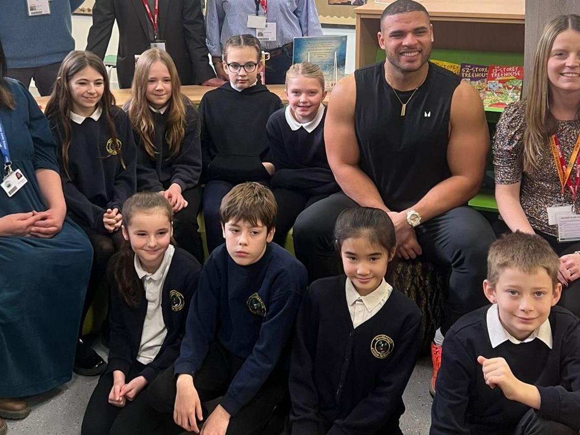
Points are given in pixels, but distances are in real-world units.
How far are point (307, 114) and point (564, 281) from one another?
3.77ft

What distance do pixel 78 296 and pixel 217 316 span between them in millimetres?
522

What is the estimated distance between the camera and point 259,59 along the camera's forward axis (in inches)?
130

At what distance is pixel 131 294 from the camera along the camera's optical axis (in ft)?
7.84

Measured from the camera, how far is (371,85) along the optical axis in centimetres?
272

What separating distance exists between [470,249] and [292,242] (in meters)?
0.70

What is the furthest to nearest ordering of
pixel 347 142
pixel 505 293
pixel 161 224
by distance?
pixel 347 142
pixel 161 224
pixel 505 293

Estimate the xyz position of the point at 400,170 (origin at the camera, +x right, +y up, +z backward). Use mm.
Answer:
(393, 168, -2705)

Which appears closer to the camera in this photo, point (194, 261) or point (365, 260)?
point (365, 260)

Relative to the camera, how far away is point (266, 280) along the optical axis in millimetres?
2177

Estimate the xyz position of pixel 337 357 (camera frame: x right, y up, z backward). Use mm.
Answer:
(131, -388, -2093)

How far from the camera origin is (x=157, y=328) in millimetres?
2414

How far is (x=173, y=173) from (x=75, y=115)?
0.48 meters

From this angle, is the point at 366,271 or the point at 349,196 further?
the point at 349,196

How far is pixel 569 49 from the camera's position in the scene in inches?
93.6

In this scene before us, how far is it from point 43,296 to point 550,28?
6.00 feet

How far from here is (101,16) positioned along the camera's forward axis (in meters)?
4.08

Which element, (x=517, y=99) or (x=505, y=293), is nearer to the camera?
(x=505, y=293)

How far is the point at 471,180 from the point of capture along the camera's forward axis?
266cm

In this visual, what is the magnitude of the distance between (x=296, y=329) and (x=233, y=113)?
1.37 metres

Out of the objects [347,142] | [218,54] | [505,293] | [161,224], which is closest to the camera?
[505,293]

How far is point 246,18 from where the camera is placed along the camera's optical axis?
4.19 metres

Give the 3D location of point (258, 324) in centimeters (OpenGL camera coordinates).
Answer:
(-9, -32, -225)
